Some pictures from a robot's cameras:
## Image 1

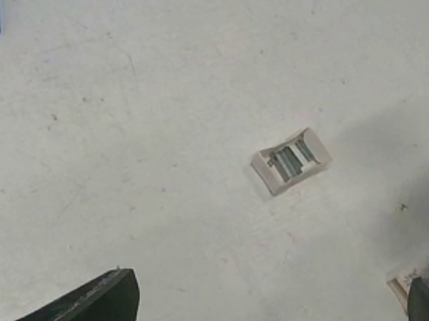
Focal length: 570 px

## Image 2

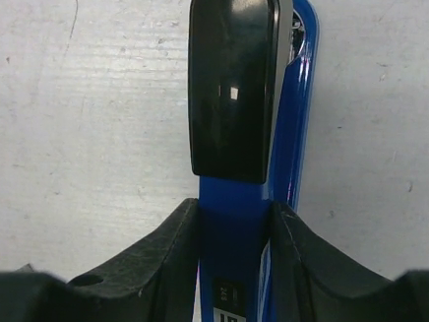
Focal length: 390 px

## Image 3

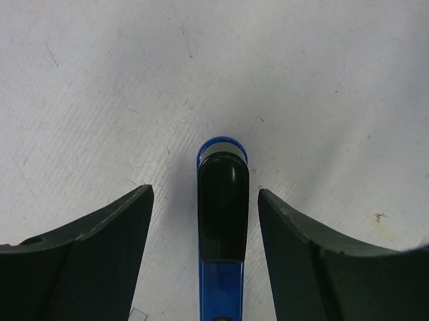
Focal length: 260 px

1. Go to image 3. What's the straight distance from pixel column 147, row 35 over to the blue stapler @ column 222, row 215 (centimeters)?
14.1
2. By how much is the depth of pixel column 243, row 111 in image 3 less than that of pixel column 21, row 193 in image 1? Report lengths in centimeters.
16.9
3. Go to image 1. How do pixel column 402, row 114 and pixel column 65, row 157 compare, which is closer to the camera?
pixel column 65, row 157
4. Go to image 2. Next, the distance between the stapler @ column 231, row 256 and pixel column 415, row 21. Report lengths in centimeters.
12.6
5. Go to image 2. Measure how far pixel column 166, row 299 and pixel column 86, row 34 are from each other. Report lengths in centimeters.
14.9
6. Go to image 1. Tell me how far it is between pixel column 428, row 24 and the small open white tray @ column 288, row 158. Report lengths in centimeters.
22.2
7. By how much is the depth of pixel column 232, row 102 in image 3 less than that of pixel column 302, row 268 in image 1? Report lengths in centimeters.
19.7
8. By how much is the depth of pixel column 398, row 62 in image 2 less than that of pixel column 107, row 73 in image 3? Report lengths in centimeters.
2.9
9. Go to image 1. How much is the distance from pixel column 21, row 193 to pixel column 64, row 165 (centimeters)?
3.2
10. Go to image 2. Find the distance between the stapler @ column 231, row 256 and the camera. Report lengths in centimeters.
13.4
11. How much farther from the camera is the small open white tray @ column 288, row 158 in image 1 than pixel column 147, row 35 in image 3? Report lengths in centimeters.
23.3
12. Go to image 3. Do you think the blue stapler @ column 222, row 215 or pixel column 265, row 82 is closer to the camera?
blue stapler @ column 222, row 215
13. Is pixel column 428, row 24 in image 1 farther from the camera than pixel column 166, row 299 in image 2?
Yes
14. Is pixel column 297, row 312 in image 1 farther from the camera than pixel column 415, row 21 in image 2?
Yes
